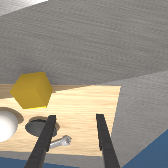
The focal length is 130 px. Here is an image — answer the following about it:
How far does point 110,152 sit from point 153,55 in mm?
164

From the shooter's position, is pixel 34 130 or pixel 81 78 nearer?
pixel 81 78

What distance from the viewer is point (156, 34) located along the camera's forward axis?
17.3 cm

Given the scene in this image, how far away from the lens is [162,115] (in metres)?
0.28

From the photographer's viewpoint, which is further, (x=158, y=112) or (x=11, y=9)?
(x=158, y=112)

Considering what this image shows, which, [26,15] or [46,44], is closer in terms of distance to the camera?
[26,15]

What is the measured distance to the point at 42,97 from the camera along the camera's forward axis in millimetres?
210

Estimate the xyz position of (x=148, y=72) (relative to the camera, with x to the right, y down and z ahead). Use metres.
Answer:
(0.105, -0.018, 0.213)

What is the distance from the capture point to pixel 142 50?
18.9cm

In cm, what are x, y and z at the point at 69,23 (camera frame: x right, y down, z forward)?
(-1.8, -7.9, 17.0)

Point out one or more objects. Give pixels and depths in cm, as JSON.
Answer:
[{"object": "block", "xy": [32, 91], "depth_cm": 19.6}, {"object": "bolt", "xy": [62, 141], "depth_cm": 35.8}, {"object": "ball", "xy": [7, 125], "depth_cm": 27.3}, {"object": "bowl", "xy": [37, 127], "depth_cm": 34.6}]

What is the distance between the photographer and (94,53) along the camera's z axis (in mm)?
196

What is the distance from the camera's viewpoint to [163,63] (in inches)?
7.86

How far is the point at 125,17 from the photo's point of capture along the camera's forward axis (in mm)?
162

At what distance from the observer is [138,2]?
0.15 m

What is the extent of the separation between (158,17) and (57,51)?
0.457 feet

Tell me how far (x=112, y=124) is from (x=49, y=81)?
0.19 m

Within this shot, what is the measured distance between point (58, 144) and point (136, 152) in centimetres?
24.9
